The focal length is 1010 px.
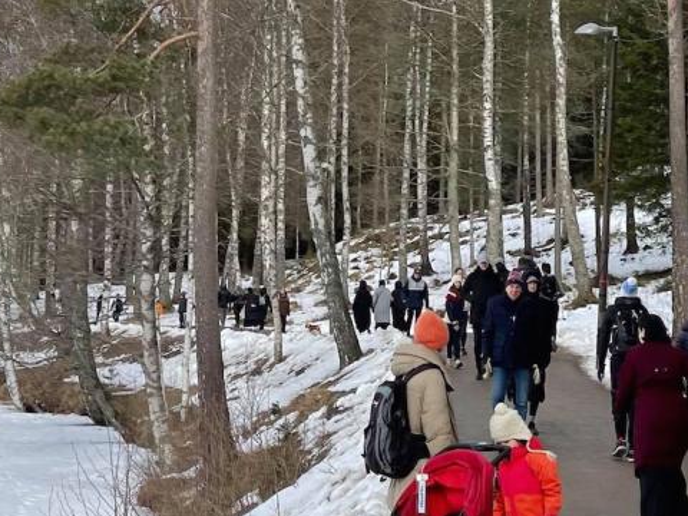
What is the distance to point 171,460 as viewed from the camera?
13.4 meters

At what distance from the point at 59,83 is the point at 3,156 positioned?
26.9ft

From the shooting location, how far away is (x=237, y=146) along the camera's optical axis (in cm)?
3283

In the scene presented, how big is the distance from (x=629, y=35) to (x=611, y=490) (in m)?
20.7

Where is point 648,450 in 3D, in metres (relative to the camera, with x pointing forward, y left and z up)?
(7.01, -1.99, -1.27)

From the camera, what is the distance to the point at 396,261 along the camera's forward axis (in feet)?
129

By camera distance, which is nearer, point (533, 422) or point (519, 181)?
point (533, 422)

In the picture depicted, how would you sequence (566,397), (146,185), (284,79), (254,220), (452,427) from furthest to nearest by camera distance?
1. (254,220)
2. (284,79)
3. (146,185)
4. (566,397)
5. (452,427)

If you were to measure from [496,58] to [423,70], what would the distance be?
4.91m

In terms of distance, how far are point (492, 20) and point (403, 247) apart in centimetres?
882

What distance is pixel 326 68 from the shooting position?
27.3 m

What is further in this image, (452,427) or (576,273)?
(576,273)

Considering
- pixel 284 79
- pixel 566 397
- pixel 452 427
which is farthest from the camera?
pixel 284 79

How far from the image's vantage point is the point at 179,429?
16.2 m

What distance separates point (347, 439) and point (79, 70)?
19.9 ft

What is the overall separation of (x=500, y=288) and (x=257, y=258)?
2283 cm

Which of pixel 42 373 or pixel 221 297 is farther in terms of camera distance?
pixel 221 297

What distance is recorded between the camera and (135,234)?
55.3 feet

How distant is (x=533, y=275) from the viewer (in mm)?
12167

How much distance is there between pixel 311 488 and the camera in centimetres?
962

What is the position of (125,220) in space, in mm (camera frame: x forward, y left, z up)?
(18065, 3962, 688)

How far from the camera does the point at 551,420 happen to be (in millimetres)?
12131

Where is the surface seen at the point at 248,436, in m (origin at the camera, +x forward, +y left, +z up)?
(11.70, 1.11, -2.07)
